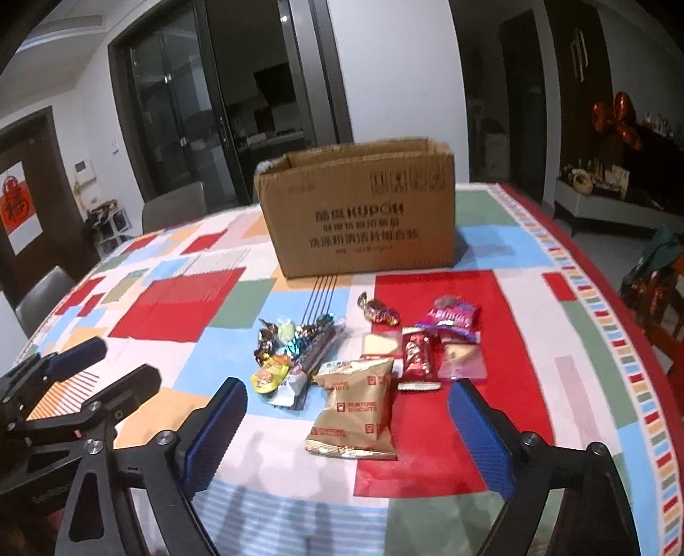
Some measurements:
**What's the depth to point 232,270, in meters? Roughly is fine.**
0.45 m

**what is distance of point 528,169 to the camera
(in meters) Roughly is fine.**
2.38 m

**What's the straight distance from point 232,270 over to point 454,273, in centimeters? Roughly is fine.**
35 cm

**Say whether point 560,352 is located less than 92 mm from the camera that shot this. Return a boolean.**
False

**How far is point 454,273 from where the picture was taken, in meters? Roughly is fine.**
0.34 m

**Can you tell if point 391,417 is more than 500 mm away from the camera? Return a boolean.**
False

